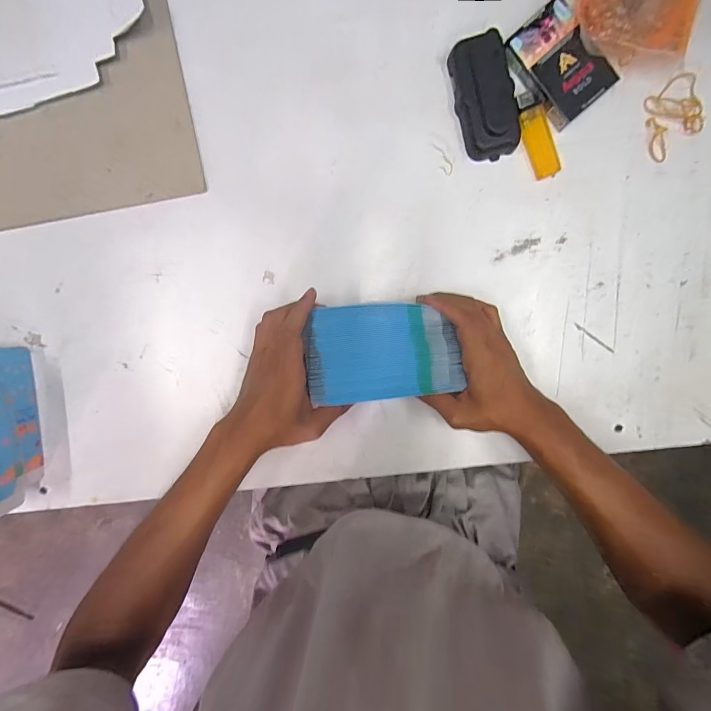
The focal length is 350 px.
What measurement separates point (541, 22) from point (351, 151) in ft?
0.669

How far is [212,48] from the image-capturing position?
13.49 inches

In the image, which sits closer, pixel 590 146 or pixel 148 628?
pixel 148 628

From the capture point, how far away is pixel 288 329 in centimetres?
31.3

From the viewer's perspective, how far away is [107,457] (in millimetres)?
404

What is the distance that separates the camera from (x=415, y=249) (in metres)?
0.368

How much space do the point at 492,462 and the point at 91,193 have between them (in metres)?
0.513

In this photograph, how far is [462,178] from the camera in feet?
1.171

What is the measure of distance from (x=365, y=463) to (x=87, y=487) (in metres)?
0.320

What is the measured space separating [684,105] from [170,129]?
504 millimetres

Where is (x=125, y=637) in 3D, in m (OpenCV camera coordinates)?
(-0.196, 0.241, 0.301)

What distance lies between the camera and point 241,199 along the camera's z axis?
362 millimetres

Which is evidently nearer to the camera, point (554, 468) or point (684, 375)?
point (554, 468)

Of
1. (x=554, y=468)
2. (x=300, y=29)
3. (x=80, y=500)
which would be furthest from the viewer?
(x=80, y=500)

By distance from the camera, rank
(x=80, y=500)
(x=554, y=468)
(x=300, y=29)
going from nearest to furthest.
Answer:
(x=554, y=468), (x=300, y=29), (x=80, y=500)

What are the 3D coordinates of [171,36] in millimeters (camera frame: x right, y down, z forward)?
(-178, -308, 340)

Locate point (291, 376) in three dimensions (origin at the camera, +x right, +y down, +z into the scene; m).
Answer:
(-0.058, 0.020, 0.320)

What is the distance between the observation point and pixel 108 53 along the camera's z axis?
333 millimetres

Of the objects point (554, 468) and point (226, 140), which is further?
point (226, 140)

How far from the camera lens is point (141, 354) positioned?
38.5 cm

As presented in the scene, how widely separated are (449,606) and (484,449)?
16.6 centimetres

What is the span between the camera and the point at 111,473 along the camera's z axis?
1.332ft

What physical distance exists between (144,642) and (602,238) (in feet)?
1.937
